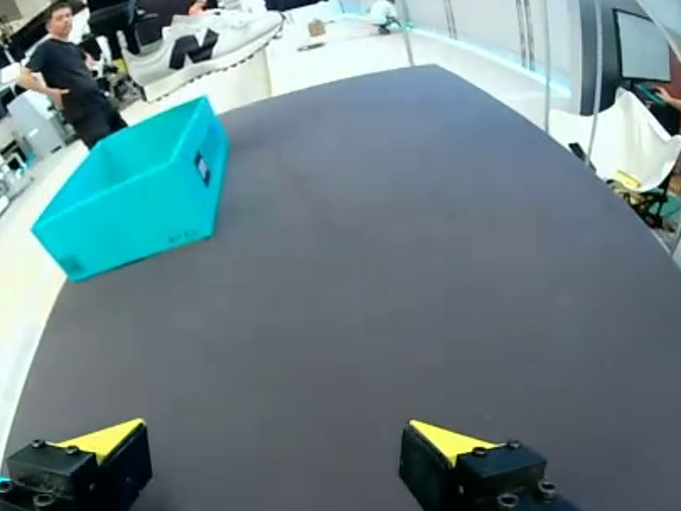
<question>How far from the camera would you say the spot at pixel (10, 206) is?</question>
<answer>3.97m</answer>
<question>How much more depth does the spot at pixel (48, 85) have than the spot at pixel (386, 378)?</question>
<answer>1.22m</answer>
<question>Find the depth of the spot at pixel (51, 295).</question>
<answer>1.84m</answer>
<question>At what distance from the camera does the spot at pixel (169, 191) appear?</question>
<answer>0.46m</answer>
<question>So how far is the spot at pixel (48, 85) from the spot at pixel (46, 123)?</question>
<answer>5.37m</answer>
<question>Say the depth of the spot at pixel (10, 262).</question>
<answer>2.45m</answer>
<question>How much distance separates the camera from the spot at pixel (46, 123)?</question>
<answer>4.94m</answer>
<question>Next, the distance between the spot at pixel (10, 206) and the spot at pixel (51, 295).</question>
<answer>4.16m</answer>
